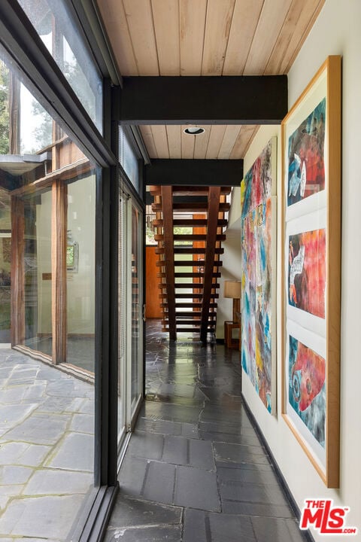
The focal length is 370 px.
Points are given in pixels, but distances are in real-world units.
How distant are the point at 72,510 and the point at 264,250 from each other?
2061mm

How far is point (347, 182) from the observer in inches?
57.4

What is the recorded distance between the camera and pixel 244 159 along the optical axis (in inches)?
157

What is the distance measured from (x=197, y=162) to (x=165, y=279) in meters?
2.66

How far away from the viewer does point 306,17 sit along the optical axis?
1751mm

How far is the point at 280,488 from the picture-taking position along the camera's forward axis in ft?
7.83

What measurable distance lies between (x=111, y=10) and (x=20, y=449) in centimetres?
190

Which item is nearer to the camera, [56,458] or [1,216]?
[1,216]

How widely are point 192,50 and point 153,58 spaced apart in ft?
0.78

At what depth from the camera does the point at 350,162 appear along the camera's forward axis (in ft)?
4.73

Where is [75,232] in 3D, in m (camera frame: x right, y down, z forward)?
(-0.56, -0.20, 1.99)

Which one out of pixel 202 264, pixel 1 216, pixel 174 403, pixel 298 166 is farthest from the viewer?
pixel 202 264

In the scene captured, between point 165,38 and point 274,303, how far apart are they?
5.60 feet

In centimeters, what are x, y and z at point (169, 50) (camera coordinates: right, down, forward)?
(-6, -119, 201)

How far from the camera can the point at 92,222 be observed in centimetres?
226

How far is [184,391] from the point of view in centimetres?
438

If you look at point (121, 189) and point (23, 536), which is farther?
point (121, 189)

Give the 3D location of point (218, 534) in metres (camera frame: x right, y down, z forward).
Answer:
(0.20, 1.39, 1.96)

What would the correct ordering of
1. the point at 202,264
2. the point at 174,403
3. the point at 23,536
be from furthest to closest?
the point at 202,264, the point at 174,403, the point at 23,536

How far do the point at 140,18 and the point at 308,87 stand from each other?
34.0 inches

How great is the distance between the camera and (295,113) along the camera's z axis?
2.03 metres

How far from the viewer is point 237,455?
285 cm

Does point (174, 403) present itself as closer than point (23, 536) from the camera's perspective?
No
